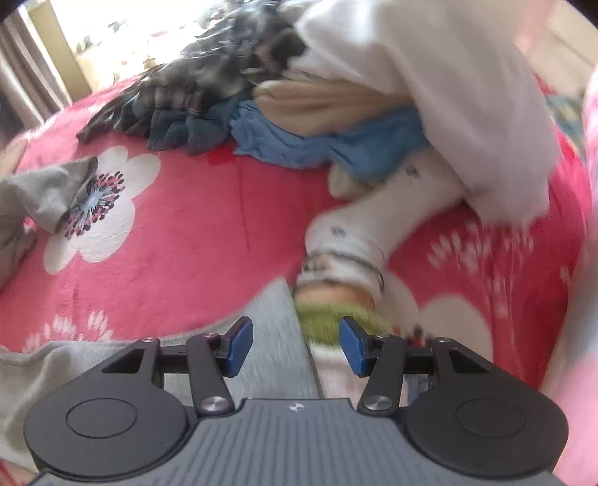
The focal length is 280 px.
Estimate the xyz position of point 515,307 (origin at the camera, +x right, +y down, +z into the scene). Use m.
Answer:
(0.249, 0.059, 0.247)

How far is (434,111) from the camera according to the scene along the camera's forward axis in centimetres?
18.8

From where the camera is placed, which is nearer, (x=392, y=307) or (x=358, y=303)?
(x=358, y=303)

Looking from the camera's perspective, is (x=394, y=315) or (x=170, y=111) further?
(x=170, y=111)

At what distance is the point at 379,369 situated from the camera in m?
0.072

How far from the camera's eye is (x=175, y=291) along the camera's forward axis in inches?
10.38

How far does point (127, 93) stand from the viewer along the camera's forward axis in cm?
42.2

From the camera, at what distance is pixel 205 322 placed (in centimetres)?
24.9

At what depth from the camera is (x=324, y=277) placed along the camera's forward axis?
0.225 m

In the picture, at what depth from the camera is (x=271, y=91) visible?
25.9cm

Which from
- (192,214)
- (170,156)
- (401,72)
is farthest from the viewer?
(170,156)

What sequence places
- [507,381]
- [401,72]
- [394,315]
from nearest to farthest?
[507,381] < [401,72] < [394,315]

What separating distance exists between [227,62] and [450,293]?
39.6 cm

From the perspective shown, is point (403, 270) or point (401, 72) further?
point (403, 270)

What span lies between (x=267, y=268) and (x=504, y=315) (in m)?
0.268

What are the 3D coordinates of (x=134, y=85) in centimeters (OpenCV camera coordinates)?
(-35.0, -36.1, 43.0)

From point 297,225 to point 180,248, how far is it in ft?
0.428

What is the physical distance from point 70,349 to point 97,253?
0.127 metres

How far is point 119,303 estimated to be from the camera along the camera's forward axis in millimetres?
256

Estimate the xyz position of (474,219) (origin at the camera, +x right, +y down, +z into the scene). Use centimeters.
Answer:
(21.8, -4.6, 29.7)

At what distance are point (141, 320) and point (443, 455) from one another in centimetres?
28.4

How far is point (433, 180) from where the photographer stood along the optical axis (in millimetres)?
225

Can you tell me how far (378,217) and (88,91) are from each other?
7.176 feet
